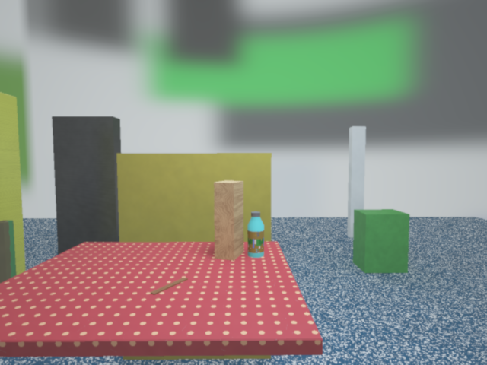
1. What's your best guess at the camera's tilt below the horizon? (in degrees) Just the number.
4
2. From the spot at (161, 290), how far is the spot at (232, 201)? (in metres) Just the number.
0.324
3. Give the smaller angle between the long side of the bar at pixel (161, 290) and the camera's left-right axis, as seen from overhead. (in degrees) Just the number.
56
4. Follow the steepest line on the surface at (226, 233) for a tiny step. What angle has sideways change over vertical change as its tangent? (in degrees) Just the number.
0
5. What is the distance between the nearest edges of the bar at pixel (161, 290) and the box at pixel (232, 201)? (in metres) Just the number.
0.171
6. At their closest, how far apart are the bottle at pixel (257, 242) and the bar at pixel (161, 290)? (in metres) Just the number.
0.244
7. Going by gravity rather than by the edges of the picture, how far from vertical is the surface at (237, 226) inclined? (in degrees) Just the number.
0
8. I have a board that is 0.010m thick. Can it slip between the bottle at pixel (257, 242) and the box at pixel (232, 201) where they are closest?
yes
